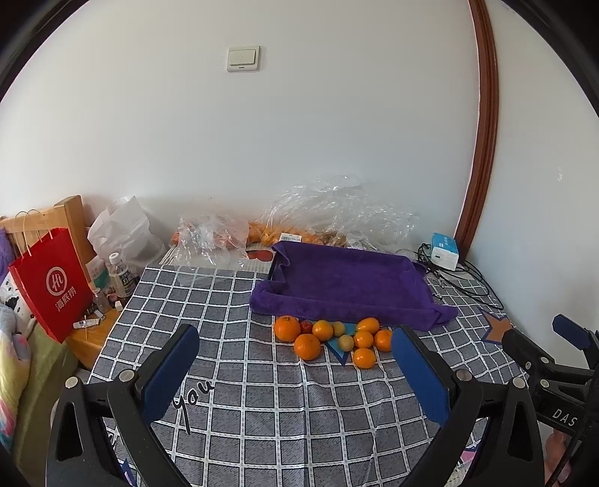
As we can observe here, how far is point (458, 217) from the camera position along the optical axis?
69.8 centimetres

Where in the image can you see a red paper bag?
[52,280]

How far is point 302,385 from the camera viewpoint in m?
0.280

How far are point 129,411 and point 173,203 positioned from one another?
2.365 ft

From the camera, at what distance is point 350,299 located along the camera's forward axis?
0.446 meters

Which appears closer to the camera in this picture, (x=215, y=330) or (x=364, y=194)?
(x=215, y=330)

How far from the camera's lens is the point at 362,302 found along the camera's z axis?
43.9cm

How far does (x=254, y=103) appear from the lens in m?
0.512

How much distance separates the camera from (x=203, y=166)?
593 millimetres

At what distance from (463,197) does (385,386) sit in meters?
0.738

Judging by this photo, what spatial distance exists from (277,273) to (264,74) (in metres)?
0.529

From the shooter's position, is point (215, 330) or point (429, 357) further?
point (215, 330)

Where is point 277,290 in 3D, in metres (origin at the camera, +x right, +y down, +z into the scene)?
(-0.036, 0.057, 0.435)

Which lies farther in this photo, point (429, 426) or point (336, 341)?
point (336, 341)

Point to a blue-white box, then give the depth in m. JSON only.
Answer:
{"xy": [443, 250], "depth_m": 0.580}

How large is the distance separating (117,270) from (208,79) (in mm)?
566

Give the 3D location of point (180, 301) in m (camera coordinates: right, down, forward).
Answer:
(-0.221, 0.078, 0.395)

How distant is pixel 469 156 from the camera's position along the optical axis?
22.86 inches

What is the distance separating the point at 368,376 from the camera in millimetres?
299

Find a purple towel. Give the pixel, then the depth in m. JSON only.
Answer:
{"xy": [349, 279], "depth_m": 0.506}
